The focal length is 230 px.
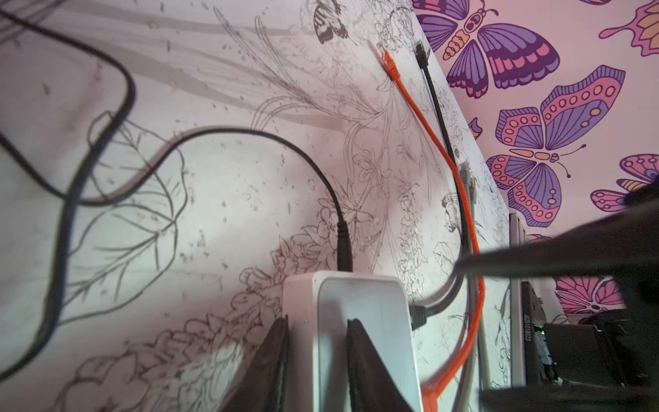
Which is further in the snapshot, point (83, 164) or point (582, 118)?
point (582, 118)

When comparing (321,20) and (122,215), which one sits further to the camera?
(321,20)

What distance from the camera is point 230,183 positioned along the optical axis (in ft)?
0.347

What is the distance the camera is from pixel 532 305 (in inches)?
13.83

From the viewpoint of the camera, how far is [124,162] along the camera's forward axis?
8.1 centimetres

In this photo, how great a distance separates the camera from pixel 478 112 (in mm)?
510

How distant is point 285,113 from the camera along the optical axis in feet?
0.466

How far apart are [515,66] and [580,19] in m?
0.090

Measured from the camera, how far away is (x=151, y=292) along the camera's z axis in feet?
0.251

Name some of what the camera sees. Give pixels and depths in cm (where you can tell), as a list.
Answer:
- white switch [374,302]: 11.2 cm
- orange cable [427,124]
- dark plug [417,318]
- thin black power lead [342,250]: 13.5 cm

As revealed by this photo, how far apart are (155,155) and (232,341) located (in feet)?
0.238

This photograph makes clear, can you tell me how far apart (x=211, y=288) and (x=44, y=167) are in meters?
0.061

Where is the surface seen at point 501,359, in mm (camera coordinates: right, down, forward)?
(204, 162, 254)

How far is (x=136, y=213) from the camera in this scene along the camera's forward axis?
8.0 cm

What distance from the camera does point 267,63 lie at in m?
0.144

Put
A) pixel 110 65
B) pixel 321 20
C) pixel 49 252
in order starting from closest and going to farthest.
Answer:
pixel 49 252 → pixel 110 65 → pixel 321 20

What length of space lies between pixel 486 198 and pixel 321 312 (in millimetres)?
444

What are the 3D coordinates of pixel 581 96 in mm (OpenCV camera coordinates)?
(475, -174, 414)
